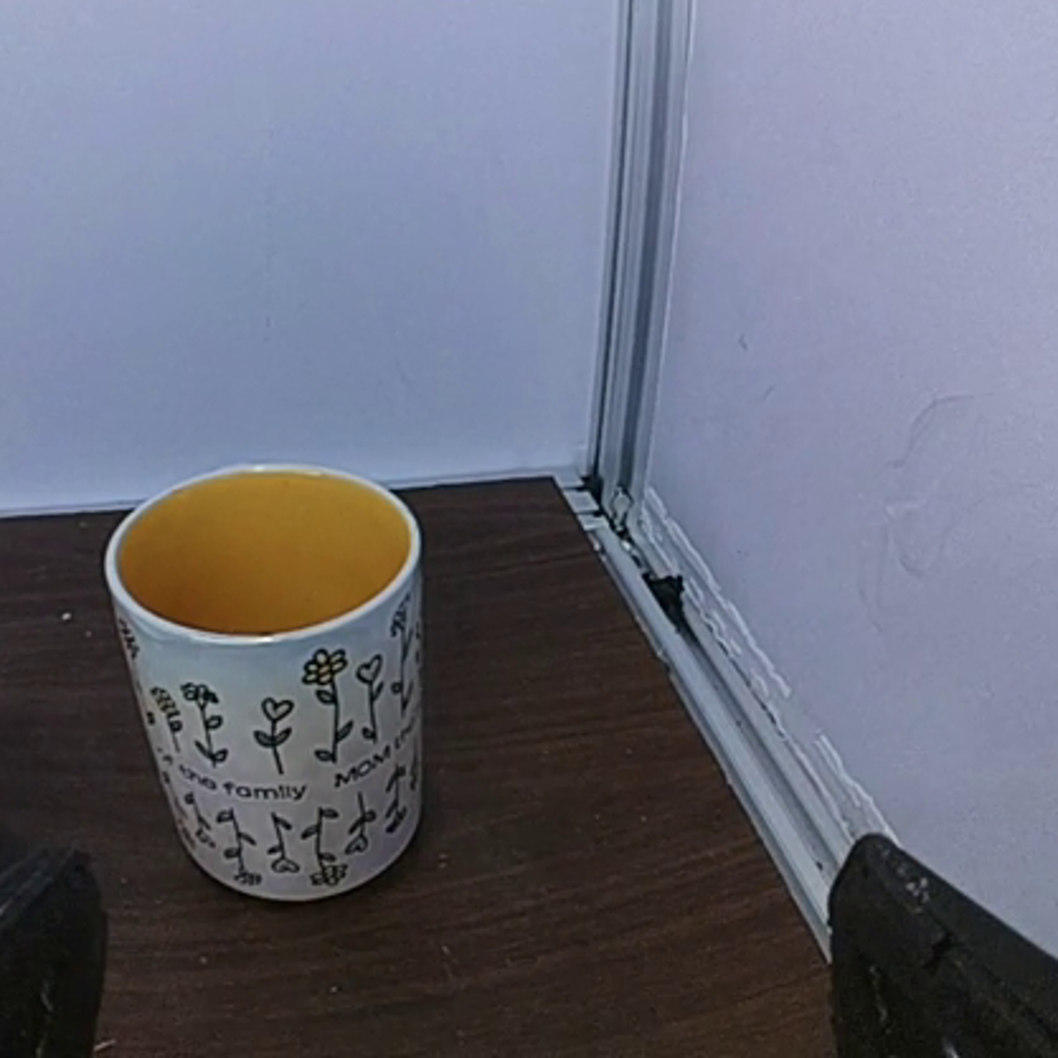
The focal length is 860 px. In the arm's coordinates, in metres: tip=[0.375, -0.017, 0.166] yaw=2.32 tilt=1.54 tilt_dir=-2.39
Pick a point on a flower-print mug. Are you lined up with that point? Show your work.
Flower-print mug: at (265, 582)
Spot straight below the gripper: below the picture
Error right in the picture ≈ -0.063 m
Error up in the picture ≈ 0.170 m
Picture right, in the arm's axes = (cos(yaw), sin(yaw)) = (cos(2.32), sin(2.32)) = (-0.681, 0.732)
Picture up, in the arm's axes = (-sin(yaw), cos(yaw)) = (-0.732, -0.681)
Move = error right × picture right + error up × picture up = -0.063 × (-0.681, 0.732) + 0.170 × (-0.732, -0.681) = (-0.082, -0.162) m
New position = tip + move = (0.375, -0.017) + (-0.082, -0.162) = (0.293, -0.179) m
Distance to move = √((-0.082)² + (-0.162)²) = 0.182 m
Lined up (within 0.02 m)? 0.182 ≥ 0.02, so no
